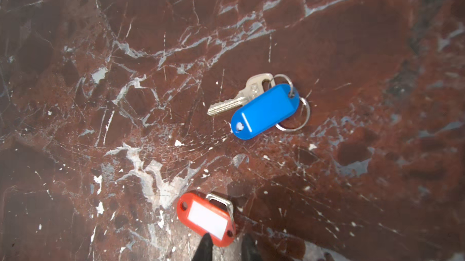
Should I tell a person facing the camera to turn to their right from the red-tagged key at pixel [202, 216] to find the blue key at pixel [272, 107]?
no
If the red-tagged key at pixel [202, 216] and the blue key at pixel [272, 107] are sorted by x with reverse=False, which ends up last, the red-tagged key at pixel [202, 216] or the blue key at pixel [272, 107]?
the blue key
